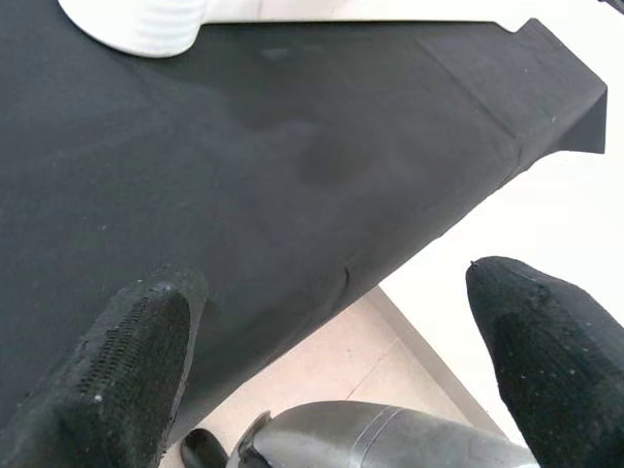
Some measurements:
The camera sees the surface at (252, 301) at a depth of 16.7 centimeters.
The camera sees the surface at (135, 365) at a depth of 6.7 centimeters.
The camera sees the surface at (76, 113) at a depth of 16.8 centimeters.
The camera sees the surface at (56, 382) at a depth of 6.1 centimeters.
The camera sees the surface at (188, 455) at a depth of 72.6 centimeters.
